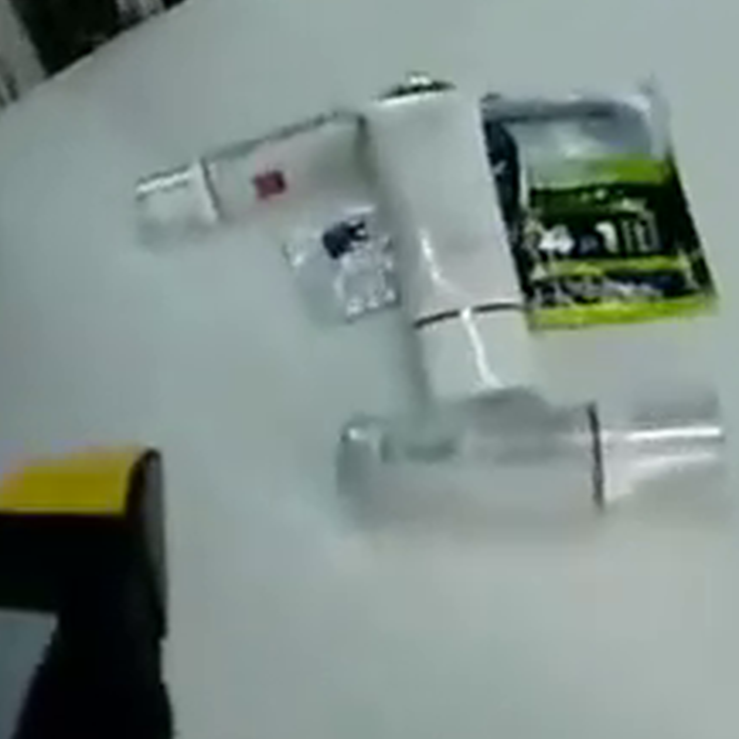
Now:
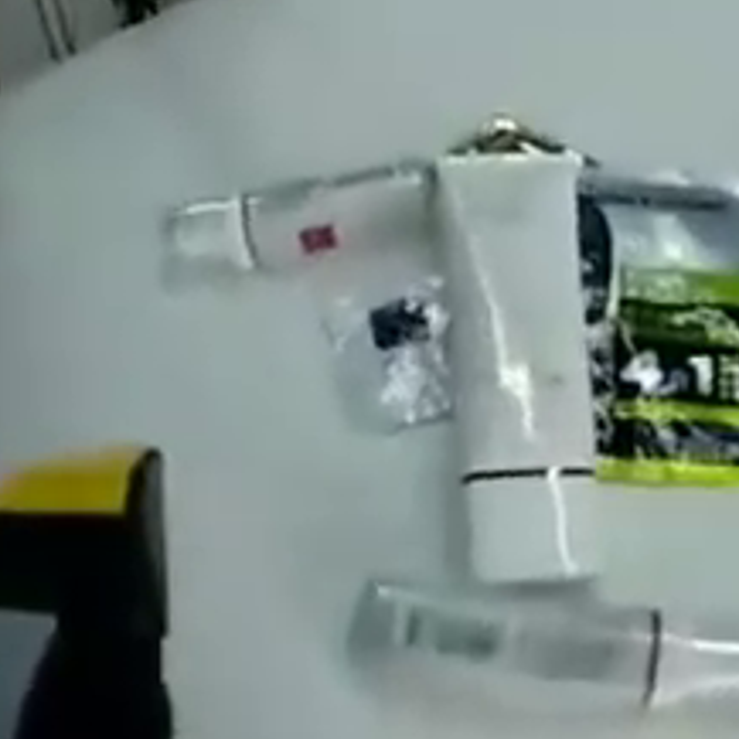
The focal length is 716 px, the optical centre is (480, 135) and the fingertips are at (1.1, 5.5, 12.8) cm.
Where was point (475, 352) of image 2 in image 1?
[411, 241]
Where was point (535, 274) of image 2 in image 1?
[453, 175]
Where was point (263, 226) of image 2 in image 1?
[223, 180]
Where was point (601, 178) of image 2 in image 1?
[503, 106]
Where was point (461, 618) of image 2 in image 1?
[424, 440]
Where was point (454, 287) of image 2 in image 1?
[388, 203]
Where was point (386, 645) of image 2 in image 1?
[365, 468]
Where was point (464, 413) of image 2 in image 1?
[409, 286]
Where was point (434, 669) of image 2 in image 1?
[407, 476]
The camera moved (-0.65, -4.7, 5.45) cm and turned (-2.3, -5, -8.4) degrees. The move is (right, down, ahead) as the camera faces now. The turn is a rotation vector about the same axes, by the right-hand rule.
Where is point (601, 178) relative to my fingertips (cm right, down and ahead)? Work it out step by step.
Same point in image 1: (503, 106)
Lens distortion: small
Without the rotation = (503, 106) rotated by (2.3, 5, 8.4) degrees = (572, 85)
Shift in y = 85 − 178 = -93 px
Pixels from centre = 85 − 135 = -50 px
Depth = (focal length × move down − pixels from centre × move ahead) ÷ shift = (716 × (-4.7) − (-50) × 5.45) ÷ (-93) = (-3365.2 − (-272.5)) ÷ (-93) = -3092.7 ÷ (-93) = 33.3 cm
Right of the camera = (x − centre x) × depth ÷ focal length = (601 − 480) × 33.3 ÷ 716 = 5.6 cm
Down from the camera = (y − centre y) × depth ÷ focal length = (178 − 135) × 33.3 ÷ 716 = 2.0 cm
From the fingertips = (right, down, depth) − fingertips = (5.6, 2.0, 33.3) − (1.1, 5.5, 12.8) = (4.5, -3.5, 20.5) cm
If I closed now, would that point be between the fingertips? no
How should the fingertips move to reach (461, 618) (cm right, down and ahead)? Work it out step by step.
Same point in image 1: (424, 440)
Lens distortion: too large to triangulate
Depth by eye ≈ 16.0 cm
Right of the camera ≈ -0.5 cm
Down from the camera ≈ 13.0 cm
From the fingertips = (right, down, depth) − fingertips = (-0.5, 13.0, 16.0) − (1.1, 5.5, 12.8) = (-1.6, 7.5, 3.2) cm
If I closed now, would that point be between the fingertips? no
